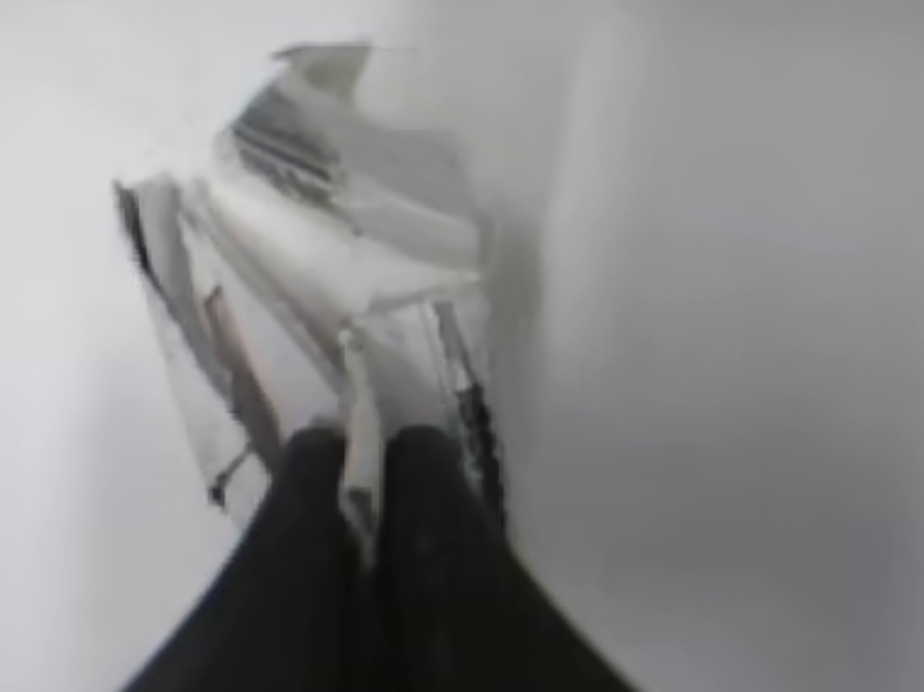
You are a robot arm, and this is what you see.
Q: Which vertical adjustment, up or down in the camera picture, aims the jaws straight at the paper seen at (328,231)?
A: The gripper should go up.
Q: Measured only along the gripper's pointing direction, how far away from the fingertips is the paper seen at (328,231)?
A: Roughly 24mm ahead of the tips.
